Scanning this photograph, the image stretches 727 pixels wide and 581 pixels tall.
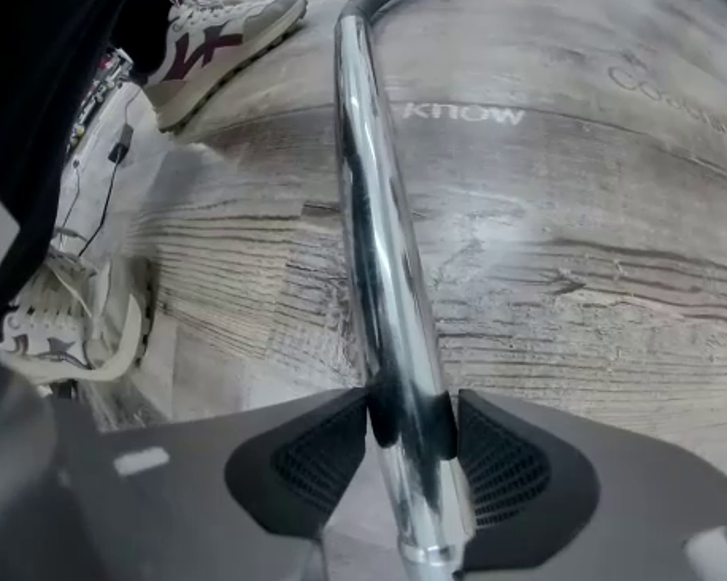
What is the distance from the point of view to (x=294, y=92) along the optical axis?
239 millimetres

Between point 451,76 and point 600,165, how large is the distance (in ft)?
0.53

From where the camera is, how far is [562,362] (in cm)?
11.3

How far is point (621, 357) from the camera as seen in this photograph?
97 millimetres

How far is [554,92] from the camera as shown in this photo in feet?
0.43

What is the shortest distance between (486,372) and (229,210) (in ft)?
0.89

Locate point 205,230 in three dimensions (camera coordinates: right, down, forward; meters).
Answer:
(-0.174, -0.061, 0.244)

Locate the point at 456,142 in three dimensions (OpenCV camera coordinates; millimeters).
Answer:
(69, -117, 159)

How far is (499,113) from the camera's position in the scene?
0.15 metres

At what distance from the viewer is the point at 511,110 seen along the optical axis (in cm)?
14.6

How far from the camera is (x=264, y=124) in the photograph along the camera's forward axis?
0.803 feet

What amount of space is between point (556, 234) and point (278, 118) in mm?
300

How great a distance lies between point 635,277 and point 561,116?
146mm

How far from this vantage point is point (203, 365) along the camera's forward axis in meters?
0.21

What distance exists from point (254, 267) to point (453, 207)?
0.17m

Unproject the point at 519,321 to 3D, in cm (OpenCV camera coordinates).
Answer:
(9.4, 2.0, 12.7)

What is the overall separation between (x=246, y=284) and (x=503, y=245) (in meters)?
0.21

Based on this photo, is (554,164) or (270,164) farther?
(270,164)

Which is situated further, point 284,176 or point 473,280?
point 284,176

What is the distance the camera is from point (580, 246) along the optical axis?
0.12 m

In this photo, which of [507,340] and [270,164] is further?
[270,164]
